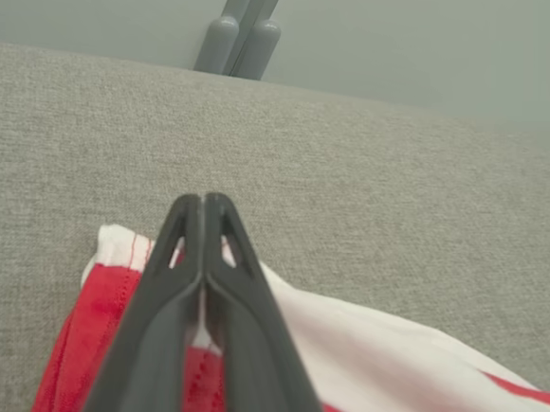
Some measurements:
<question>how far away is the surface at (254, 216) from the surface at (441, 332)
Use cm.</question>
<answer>Around 7.9 cm, point to point.</answer>
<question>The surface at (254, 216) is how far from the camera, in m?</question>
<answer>0.180 m or so.</answer>
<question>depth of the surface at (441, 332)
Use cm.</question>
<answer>Roughly 18.2 cm from the viewpoint.</answer>
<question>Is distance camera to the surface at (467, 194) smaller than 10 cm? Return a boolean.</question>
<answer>false</answer>
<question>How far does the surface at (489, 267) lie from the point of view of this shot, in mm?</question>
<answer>226 mm.</answer>
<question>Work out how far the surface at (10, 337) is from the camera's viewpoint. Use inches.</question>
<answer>The camera is 4.4 in from the surface at (10, 337).</answer>
